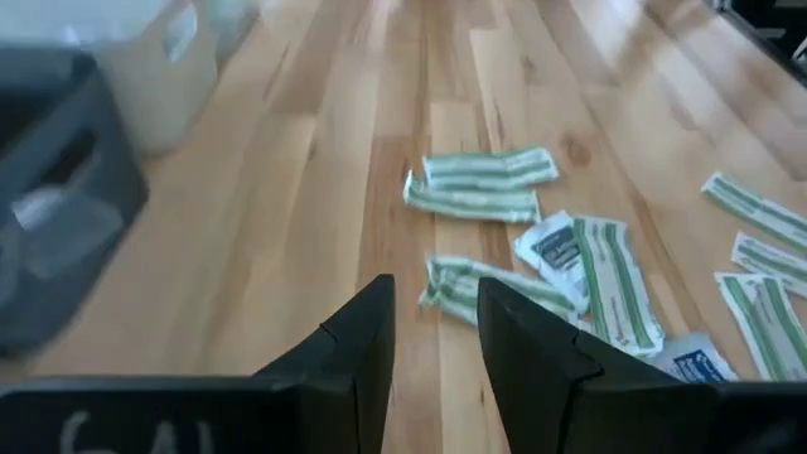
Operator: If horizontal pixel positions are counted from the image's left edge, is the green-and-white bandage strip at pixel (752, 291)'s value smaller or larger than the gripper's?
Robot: larger
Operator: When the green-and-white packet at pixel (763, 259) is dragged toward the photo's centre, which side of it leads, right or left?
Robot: left
